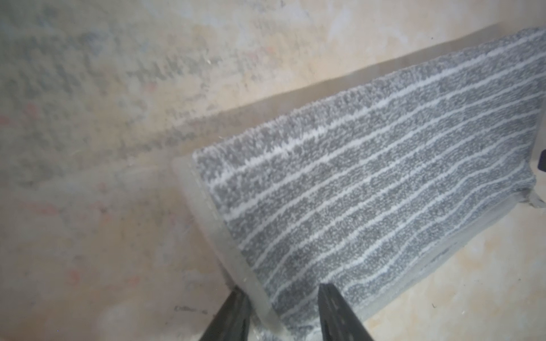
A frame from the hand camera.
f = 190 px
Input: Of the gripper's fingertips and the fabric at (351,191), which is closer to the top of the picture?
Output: the fabric at (351,191)
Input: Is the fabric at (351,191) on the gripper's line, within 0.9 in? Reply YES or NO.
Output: NO
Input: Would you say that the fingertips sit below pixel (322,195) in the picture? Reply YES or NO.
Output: YES
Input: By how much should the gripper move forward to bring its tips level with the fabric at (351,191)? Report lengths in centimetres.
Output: 2.8 cm
